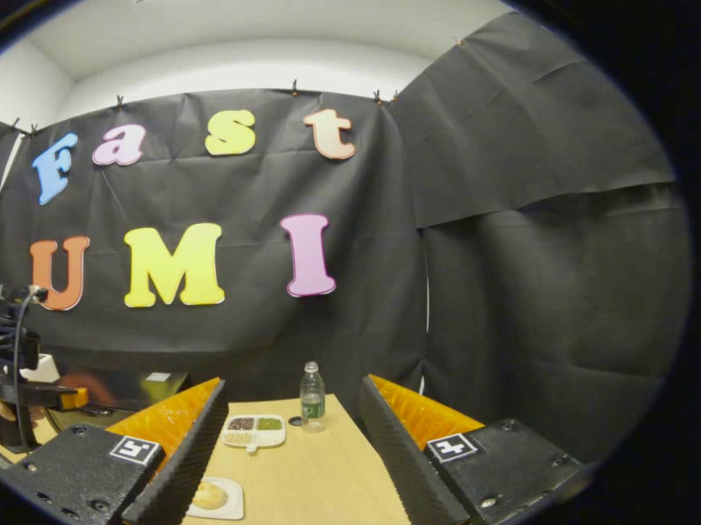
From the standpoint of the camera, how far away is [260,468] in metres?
0.404

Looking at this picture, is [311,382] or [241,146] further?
[241,146]

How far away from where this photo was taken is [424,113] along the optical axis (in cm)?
93.7

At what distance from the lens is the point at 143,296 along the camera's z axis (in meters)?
0.711

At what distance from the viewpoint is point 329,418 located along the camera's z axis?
64.8 cm

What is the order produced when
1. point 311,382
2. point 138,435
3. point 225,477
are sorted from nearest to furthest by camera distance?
point 138,435, point 225,477, point 311,382

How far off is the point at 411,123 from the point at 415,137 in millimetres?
84

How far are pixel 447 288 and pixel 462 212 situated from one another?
303mm

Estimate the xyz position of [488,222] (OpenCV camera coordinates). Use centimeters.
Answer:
(43.1, -14.0, 74.7)

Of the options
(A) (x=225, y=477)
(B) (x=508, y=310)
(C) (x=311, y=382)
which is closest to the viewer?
(A) (x=225, y=477)

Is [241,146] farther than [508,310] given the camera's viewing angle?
Yes

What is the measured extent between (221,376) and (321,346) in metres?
0.373

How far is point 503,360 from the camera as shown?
2.165 ft

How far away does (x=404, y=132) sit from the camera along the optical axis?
1.085 meters

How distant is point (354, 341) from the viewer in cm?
94.6

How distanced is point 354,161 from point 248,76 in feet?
2.680

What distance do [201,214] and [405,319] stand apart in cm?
87.6

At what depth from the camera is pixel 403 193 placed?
1082 millimetres

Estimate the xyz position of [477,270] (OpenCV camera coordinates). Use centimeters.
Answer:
(41.2, 2.3, 80.0)

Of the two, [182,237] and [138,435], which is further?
[182,237]

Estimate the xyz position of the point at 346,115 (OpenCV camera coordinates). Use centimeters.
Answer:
(2.4, -77.2, 108.4)

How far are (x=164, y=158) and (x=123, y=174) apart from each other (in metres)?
0.182

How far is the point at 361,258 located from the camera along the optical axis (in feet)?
3.296
